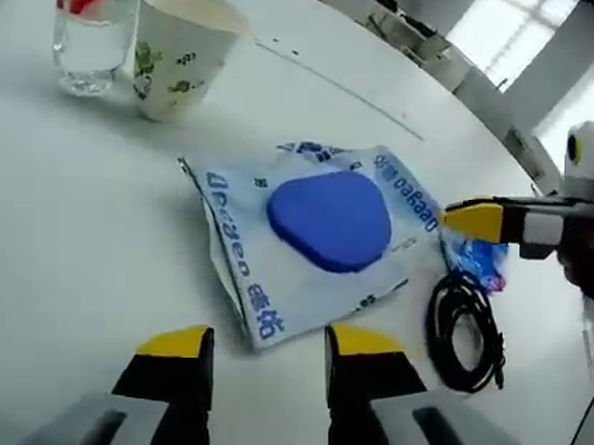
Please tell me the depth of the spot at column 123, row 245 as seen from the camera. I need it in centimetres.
13.0 cm
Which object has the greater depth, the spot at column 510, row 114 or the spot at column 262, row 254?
the spot at column 510, row 114
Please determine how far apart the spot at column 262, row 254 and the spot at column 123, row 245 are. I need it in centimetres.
7.6 cm
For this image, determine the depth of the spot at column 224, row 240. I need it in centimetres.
13.9 cm
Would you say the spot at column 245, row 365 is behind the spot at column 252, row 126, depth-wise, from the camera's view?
no
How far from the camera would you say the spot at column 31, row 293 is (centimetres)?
9.2 cm
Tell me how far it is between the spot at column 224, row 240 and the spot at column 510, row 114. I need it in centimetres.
184.4 cm
